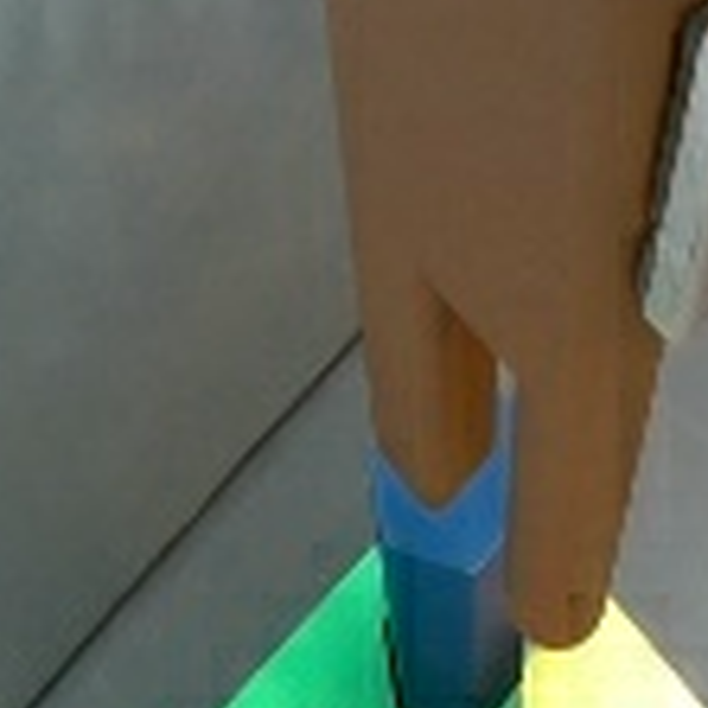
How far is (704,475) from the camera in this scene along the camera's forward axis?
44.5 centimetres

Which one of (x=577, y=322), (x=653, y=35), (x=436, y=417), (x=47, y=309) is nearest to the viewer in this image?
(x=653, y=35)

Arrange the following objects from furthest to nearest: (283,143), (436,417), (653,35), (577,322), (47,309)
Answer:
(283,143) > (47,309) > (436,417) > (577,322) > (653,35)

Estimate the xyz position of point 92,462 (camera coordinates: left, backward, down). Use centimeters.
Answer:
(10.9, -43.4, 3.4)

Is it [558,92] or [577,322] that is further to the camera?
[577,322]

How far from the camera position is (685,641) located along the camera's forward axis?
413mm

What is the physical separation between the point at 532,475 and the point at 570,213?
2.42 inches

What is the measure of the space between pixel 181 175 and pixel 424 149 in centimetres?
30.2

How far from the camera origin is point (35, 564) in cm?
42.5

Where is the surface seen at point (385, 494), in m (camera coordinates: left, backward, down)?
(-0.010, -0.287, 0.030)

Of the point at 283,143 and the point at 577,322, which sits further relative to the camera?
the point at 283,143

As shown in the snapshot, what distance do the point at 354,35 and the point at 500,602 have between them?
17.8 centimetres

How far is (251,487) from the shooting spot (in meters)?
0.467

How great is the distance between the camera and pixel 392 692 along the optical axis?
36.6 cm

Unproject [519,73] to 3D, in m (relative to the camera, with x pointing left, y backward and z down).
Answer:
(-0.022, -0.127, -0.027)

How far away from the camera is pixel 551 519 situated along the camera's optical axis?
19.1 centimetres

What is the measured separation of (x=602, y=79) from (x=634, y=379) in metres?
0.057

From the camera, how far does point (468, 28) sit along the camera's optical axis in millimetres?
131

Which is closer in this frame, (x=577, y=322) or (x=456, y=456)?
(x=577, y=322)

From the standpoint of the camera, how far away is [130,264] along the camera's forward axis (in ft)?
1.435

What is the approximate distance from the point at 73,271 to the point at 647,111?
13.52 inches

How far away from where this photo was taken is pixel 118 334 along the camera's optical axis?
17.18 inches

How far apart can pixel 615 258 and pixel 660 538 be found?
0.319 m
